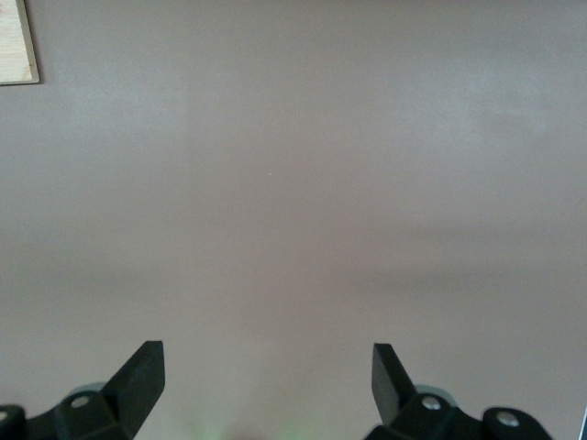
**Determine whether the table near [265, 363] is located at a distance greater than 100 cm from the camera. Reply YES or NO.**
NO

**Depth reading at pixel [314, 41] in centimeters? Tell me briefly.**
In camera coordinates, pixel [314, 41] has a depth of 53.3 cm.

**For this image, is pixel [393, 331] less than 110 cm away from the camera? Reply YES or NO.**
YES

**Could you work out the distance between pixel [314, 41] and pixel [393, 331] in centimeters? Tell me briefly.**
The 3D distance between pixel [314, 41] and pixel [393, 331] comes to 50.4 cm.

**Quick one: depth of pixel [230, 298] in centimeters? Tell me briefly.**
Pixel [230, 298] appears at a camera distance of 61.6 cm.

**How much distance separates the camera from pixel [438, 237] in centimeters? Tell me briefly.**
The estimated depth of pixel [438, 237] from the camera is 60.3 cm.

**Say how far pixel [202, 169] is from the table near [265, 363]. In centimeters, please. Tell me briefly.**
The estimated distance from the table near [265, 363] to pixel [202, 169] is 36.4 cm.

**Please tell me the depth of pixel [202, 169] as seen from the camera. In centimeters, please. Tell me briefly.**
The camera is separated from pixel [202, 169] by 56.9 cm.

